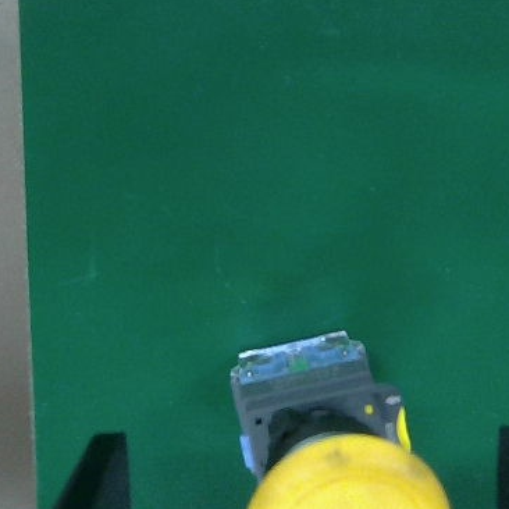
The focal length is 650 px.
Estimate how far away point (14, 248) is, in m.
0.246
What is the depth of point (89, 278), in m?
0.177
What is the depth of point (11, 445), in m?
0.256
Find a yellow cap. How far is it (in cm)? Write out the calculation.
Position in the image: (352, 491)
Edges: (257, 490), (442, 490)
Span in pixels = 442 − 257 = 185 px
True span ≈ 4.2 cm
Distance from the camera = focal length × true span / span in pixels = 650 × 4.2 / 185 = 14.8 cm
